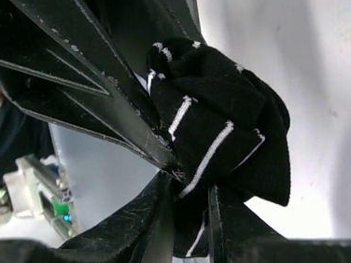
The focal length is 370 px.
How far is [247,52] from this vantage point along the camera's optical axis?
9.14 inches

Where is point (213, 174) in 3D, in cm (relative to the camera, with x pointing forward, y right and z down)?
(11.8, 1.2, 1.4)

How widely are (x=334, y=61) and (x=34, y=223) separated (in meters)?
1.029

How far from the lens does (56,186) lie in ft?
2.634

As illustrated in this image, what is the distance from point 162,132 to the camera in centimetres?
11.5

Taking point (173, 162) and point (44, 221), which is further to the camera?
point (44, 221)

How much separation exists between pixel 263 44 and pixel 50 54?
13.4cm

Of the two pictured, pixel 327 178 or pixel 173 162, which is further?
pixel 327 178

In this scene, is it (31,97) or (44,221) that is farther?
(44,221)

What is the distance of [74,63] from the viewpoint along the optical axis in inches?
4.91

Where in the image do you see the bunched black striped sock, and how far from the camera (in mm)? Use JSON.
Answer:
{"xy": [225, 121], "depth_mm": 109}

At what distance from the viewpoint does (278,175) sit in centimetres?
12.0

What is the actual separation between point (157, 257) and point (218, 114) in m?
0.045

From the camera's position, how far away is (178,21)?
0.121m

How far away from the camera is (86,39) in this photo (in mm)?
107

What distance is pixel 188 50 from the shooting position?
0.379 ft

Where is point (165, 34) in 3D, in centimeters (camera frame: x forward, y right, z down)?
(12.5, -0.3, -3.3)

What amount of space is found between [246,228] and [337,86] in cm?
12.7
